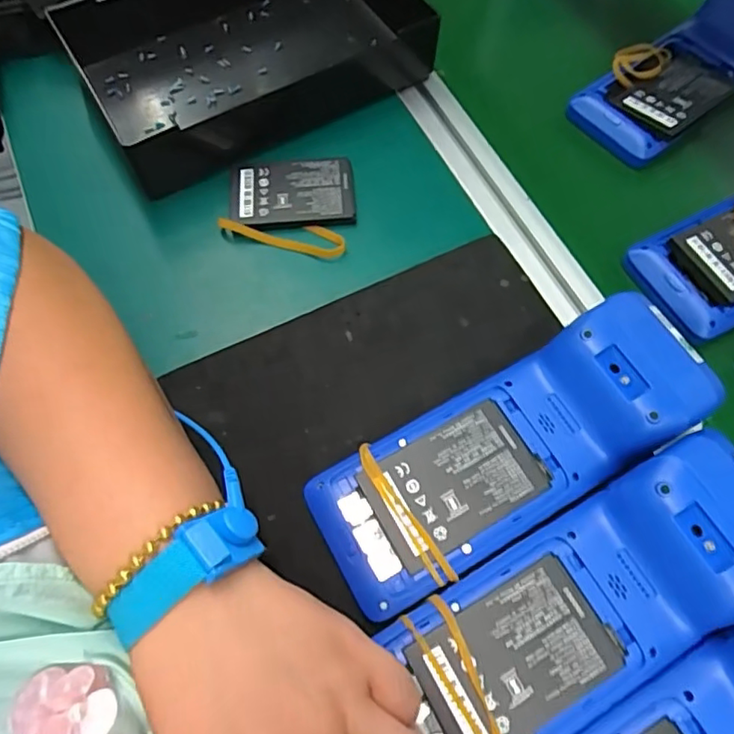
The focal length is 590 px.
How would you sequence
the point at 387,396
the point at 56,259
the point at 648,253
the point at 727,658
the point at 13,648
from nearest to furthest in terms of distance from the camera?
the point at 13,648 < the point at 727,658 < the point at 56,259 < the point at 387,396 < the point at 648,253

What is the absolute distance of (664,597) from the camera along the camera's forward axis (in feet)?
0.954

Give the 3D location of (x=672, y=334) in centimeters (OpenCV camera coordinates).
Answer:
(16.9, -1.9, 32.3)

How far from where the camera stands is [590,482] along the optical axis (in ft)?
1.051

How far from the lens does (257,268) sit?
1.345 ft

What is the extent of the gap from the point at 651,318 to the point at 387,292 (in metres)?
0.161

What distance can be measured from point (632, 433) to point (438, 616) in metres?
0.138

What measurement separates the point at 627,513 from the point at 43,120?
1.648ft

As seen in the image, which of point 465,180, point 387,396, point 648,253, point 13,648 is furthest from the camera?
point 465,180

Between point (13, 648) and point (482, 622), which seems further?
point (482, 622)

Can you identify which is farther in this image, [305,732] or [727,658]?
[727,658]

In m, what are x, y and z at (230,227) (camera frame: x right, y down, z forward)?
(-0.096, -0.099, 0.411)

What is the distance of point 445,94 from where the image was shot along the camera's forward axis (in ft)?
1.585

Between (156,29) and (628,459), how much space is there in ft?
1.574

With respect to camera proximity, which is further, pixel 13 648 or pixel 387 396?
pixel 387 396

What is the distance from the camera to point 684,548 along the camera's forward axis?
0.283 meters

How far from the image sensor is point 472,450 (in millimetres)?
325

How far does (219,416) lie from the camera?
13.91 inches

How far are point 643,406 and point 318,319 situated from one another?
0.198 metres

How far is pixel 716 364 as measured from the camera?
397mm

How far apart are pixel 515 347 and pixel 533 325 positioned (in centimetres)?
2.1

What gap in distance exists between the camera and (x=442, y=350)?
0.378 metres

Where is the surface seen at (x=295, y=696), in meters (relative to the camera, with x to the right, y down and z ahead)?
(-0.027, 0.126, 0.233)
